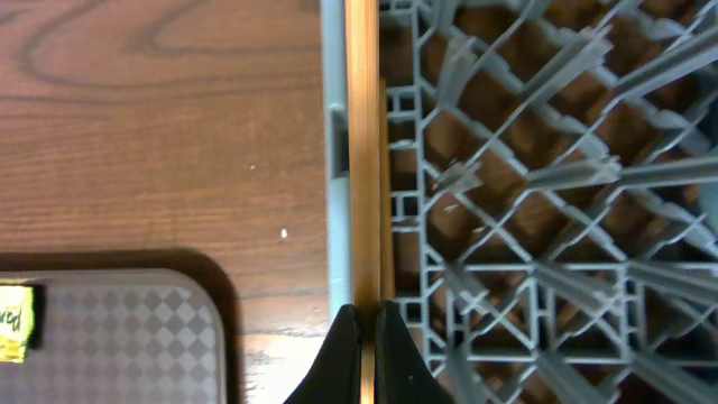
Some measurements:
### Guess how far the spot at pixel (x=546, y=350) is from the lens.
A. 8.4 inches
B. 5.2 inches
A.

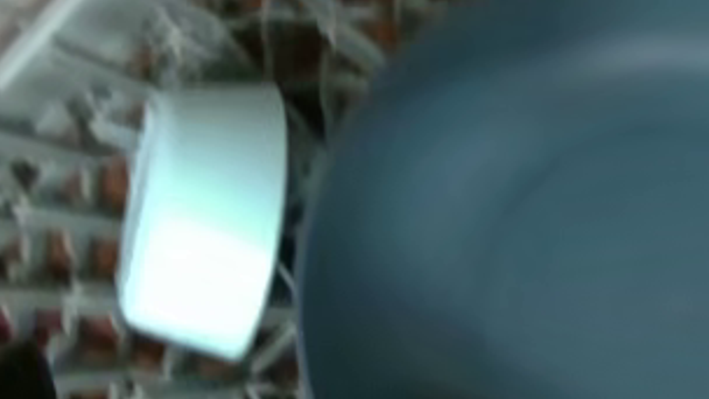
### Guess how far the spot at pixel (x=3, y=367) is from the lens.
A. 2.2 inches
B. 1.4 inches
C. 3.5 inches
C.

